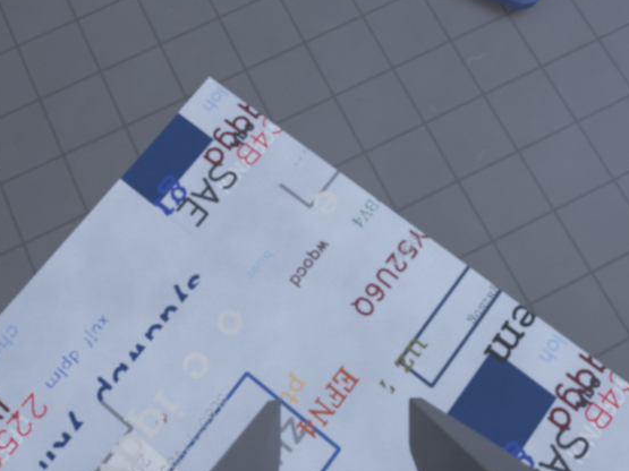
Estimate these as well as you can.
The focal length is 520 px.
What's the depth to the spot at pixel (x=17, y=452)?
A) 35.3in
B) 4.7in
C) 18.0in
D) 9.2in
D
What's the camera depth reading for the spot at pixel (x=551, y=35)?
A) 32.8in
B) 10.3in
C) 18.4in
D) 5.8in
B
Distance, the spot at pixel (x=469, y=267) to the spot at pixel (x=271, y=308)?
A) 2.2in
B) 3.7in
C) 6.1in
B
